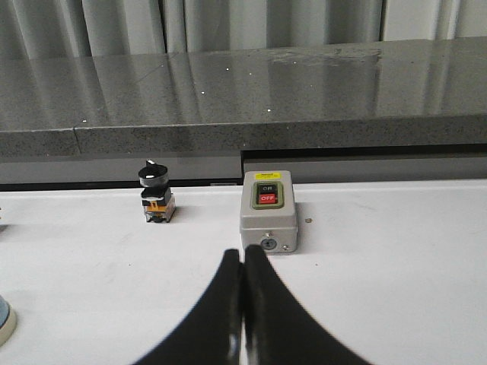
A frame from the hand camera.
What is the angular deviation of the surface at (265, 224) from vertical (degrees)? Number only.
6
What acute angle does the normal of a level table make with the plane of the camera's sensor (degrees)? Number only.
29
